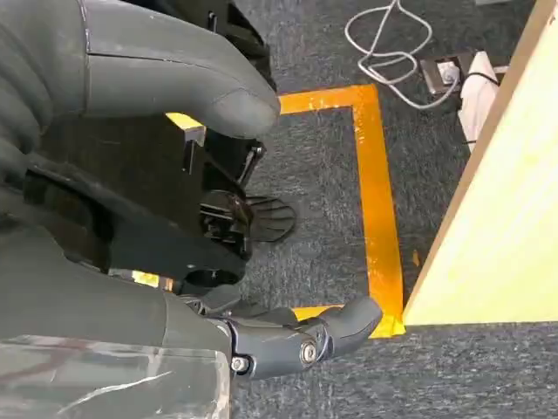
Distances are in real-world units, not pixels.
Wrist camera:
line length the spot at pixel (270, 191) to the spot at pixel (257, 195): 3cm
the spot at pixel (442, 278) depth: 43cm
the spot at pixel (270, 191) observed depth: 80cm
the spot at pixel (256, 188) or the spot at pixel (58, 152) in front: the spot at pixel (58, 152)
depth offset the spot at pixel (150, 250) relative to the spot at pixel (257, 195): -52cm
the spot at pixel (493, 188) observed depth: 25cm
